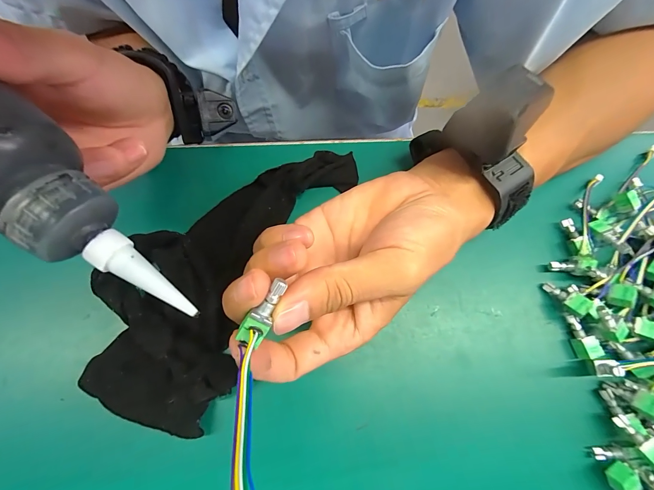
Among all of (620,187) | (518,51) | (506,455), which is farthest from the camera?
(620,187)

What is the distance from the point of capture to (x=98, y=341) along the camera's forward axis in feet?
1.733

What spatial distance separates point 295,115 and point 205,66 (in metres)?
0.098

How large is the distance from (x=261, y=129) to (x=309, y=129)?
0.167 feet

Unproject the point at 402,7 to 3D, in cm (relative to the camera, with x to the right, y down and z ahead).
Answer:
(5.5, -17.3, 23.0)

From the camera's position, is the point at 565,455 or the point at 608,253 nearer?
the point at 565,455

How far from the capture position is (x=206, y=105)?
0.773 feet

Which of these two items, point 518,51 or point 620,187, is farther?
point 620,187

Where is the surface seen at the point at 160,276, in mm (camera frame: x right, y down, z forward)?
(-62, 12, 117)

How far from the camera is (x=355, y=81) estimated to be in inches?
10.40

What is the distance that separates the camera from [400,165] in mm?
255

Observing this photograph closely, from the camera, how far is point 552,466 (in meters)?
0.188

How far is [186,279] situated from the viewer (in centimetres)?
20.2

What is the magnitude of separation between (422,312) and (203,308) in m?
0.145

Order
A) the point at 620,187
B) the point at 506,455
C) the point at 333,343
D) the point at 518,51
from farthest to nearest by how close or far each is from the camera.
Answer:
the point at 620,187
the point at 518,51
the point at 506,455
the point at 333,343

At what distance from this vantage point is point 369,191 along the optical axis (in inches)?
7.46

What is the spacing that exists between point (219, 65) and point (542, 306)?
0.304 m

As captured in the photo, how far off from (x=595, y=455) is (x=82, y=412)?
54.6cm

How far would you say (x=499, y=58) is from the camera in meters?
0.218

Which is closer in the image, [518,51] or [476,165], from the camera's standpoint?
[476,165]

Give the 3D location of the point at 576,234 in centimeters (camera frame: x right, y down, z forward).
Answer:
(18.1, -0.8, 22.9)

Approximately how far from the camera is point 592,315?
0.209 metres

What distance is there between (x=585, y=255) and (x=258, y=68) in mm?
290
